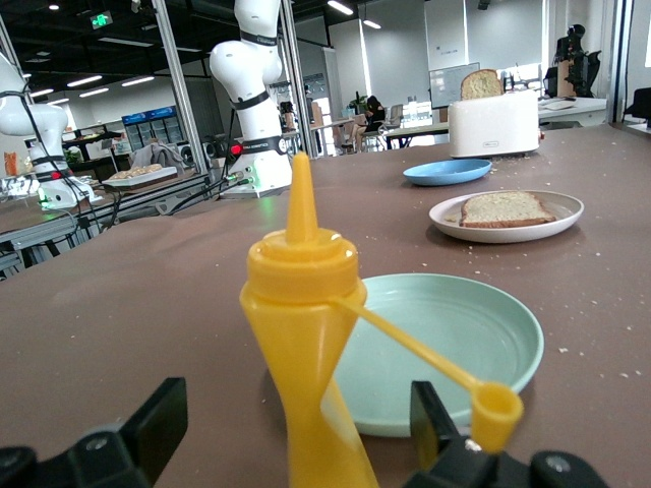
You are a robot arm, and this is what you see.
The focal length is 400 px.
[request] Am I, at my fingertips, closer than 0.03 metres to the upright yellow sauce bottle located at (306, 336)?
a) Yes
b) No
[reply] b
